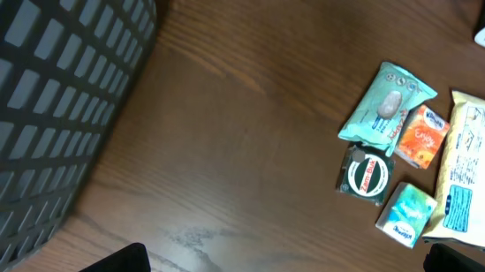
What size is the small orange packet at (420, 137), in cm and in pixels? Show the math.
Physical size ≈ 7.5 cm
Opposite edges: (406, 161), (435, 113)
Size in the image = √((435 − 406)² + (161 − 113)²) = 56 px
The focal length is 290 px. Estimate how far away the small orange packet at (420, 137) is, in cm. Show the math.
Depth = focal length × physical size / size in the image = 290 × 7.5 / 56 = 38.8 cm
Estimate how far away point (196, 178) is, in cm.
37.7
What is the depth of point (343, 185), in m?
0.38
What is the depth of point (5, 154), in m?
0.19
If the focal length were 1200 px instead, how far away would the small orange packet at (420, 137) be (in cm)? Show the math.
Depth = focal length × physical size / size in the image = 1200 × 7.5 / 56 = 160.7 cm
